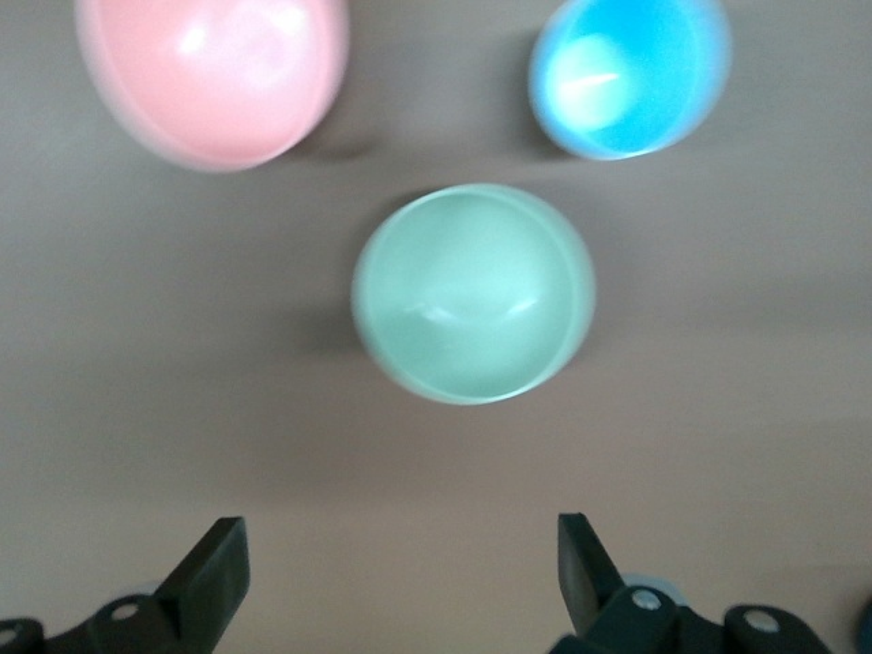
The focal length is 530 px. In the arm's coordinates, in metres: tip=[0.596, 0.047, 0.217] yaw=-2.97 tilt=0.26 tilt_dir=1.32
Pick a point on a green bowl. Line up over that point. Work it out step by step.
Green bowl: at (473, 292)
Going straight down, the gripper lands at: (453, 311)
Gap right in the image ~ 0.013 m
Gap up in the image ~ 0.013 m
Image right, in the arm's axes = (cos(yaw), sin(yaw)) = (cos(-2.97), sin(-2.97)) = (-0.985, -0.171)
Image up, in the arm's axes = (-sin(yaw), cos(yaw)) = (0.171, -0.985)
Move = gap right * image right + gap up * image up = 0.013 * (-0.985, -0.171) + 0.013 * (0.171, -0.985) = (-0.011, -0.015) m
Target = tip + move = (0.596, 0.047) + (-0.011, -0.015) = (0.585, 0.032) m
Distance to move = sqrt((-0.011)**2 + (-0.015)**2) = 0.019 m
Lined up before the move (within 0.02 m)? 0.019 < 0.02, so yes
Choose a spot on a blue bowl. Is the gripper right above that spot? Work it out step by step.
Blue bowl: at (628, 74)
Going straight down, the gripper lands at: (453, 311)
Gap right in the image ~ 0.098 m
Gap up in the image ~ 0.141 m
Image right, in the arm's axes = (cos(yaw), sin(yaw)) = (cos(-2.97), sin(-2.97)) = (-0.985, -0.171)
Image up, in the arm's axes = (-sin(yaw), cos(yaw)) = (0.171, -0.985)
Move = gap right * image right + gap up * image up = 0.098 * (-0.985, -0.171) + 0.141 * (0.171, -0.985) = (-0.072, -0.156) m
Target = tip + move = (0.596, 0.047) + (-0.072, -0.156) = (0.524, -0.109) m
Distance to move = sqrt((-0.072)**2 + (-0.156)**2) = 0.172 m
Lined up (within 0.02 m)? 0.172 >= 0.02, so no
